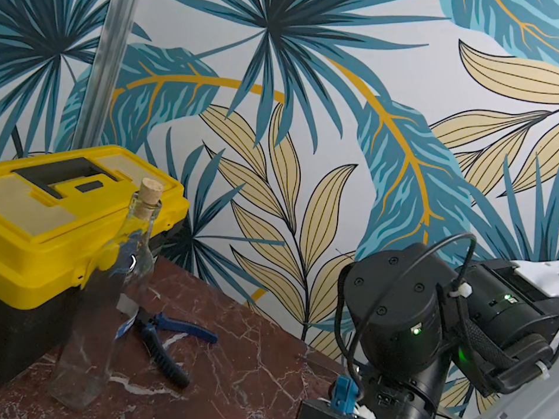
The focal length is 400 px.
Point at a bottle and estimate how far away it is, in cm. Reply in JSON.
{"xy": [115, 289], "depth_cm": 40.3}
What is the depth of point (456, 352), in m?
0.30
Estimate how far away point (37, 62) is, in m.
0.62
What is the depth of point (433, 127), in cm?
67.6
